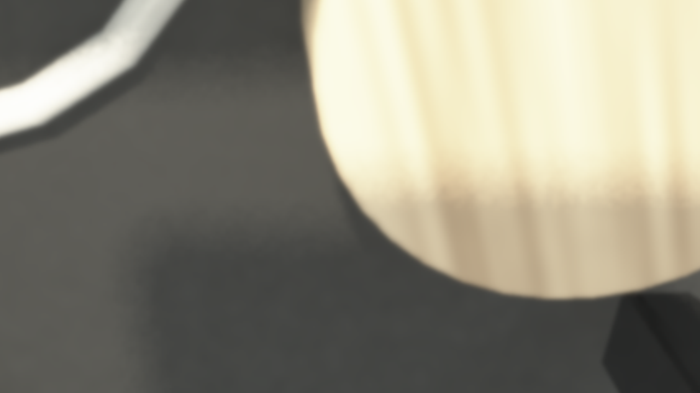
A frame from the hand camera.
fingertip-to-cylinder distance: 5 centimeters
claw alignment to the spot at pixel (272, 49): Right by 0 centimeters; up by 3 centimeters
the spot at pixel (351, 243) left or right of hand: Right
